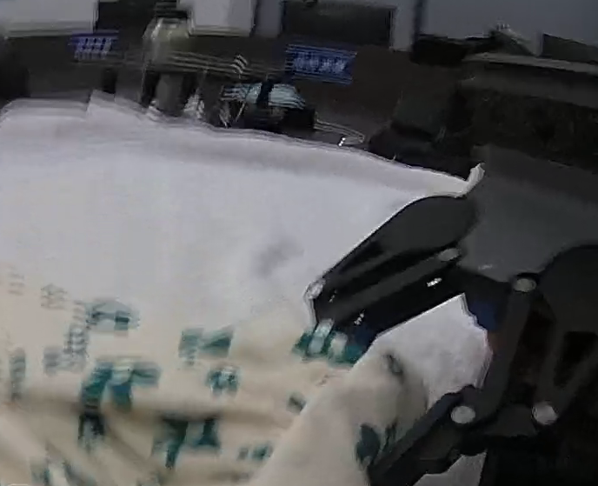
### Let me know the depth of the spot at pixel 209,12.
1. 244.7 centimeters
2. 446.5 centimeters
2. 446.5 centimeters

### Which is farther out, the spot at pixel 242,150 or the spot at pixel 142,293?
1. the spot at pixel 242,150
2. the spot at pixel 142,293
1. the spot at pixel 242,150

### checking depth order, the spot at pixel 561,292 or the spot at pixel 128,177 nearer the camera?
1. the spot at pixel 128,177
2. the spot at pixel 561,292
2. the spot at pixel 561,292

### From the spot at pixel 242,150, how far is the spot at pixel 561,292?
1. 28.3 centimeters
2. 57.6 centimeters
2. 57.6 centimeters

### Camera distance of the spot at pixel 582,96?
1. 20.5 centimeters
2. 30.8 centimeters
1. 20.5 centimeters

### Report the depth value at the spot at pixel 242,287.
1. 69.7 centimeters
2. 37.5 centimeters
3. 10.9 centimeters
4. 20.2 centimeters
2. 37.5 centimeters

